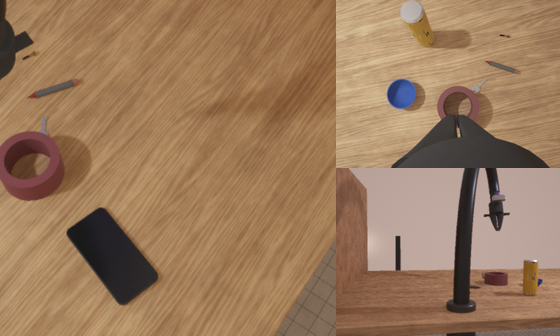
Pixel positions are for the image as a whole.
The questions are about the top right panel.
**How far is the key near (477,87) from where the picture was taken, in centimeters? Use a full sentence.**
The key near (477,87) has a depth from the camera of 37 centimeters.

**The can near (417,22) and the bolt near (505,36): which one is nearer to the camera? Use a full sentence.**
Of the can near (417,22) and the bolt near (505,36), the lower depth value goes to the can.

**What's the distance from my viewpoint to the spot at (517,3), in centimeters? Use a full sentence.**
Along the camera's viewing axis, the spot at (517,3) is 40 centimeters out.

**Which object lies further away from the lens, the marker near (502,66) or the spot at (353,43)? Use a full sentence.**
Of the pair the marker near (502,66) and the spot at (353,43), the one farther out is the spot at (353,43).

**What's farther from the viewpoint: the spot at (480,32) or the spot at (472,124)? Use a full sentence.**
Of the two, the spot at (480,32) and the spot at (472,124), the farther is the spot at (480,32).

**Depth reading at the bowl near (401,93), in centimeters? Use a full sentence.**
The distance between the lens and the bowl near (401,93) is 38 centimeters.

